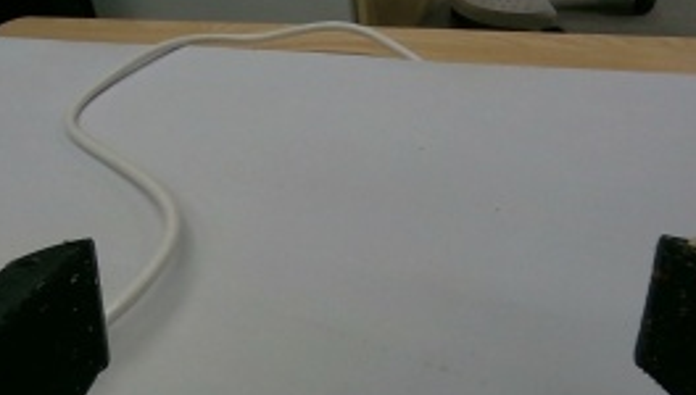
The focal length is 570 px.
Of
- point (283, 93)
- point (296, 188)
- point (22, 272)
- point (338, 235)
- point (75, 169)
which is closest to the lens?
point (22, 272)

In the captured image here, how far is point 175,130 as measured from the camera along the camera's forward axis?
1.205ft

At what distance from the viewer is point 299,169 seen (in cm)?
31.5

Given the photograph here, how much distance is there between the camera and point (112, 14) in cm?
164.4

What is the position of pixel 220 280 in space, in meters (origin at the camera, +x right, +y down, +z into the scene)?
(-0.057, 0.037, 0.251)

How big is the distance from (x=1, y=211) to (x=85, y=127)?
0.092 meters

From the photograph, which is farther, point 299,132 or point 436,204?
point 299,132

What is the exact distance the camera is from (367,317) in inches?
8.90

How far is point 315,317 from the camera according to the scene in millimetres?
229

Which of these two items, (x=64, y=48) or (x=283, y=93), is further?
(x=64, y=48)

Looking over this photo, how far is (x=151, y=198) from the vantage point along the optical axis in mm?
309

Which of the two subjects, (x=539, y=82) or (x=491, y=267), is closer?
(x=491, y=267)

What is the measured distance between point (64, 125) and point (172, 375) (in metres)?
0.247

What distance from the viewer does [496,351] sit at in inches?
8.16

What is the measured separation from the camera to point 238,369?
211 millimetres

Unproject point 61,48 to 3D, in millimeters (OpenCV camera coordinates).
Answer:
(-263, -137, 518)

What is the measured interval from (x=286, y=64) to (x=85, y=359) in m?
0.367

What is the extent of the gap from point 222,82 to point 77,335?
0.355 m

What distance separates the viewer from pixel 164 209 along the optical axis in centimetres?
28.2

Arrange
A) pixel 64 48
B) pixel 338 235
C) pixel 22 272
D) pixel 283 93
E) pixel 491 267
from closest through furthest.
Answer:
pixel 22 272 < pixel 491 267 < pixel 338 235 < pixel 283 93 < pixel 64 48

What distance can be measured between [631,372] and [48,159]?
341 mm

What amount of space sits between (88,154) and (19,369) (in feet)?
1.040

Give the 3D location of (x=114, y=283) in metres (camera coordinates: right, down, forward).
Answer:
(-0.108, 0.040, 0.257)
